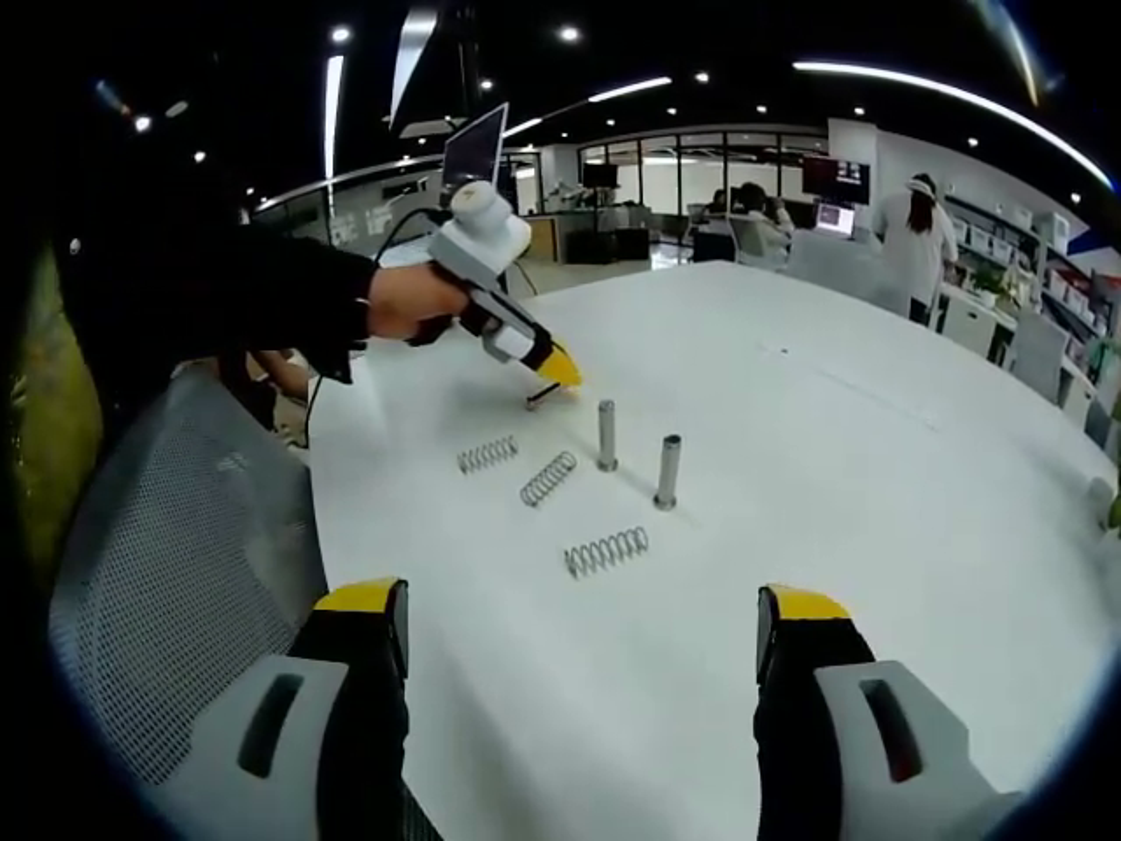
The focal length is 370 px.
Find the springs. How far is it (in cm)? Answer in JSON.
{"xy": [606, 552], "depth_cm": 23.2}
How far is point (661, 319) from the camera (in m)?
0.58
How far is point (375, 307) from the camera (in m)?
0.26
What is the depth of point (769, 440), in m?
0.31
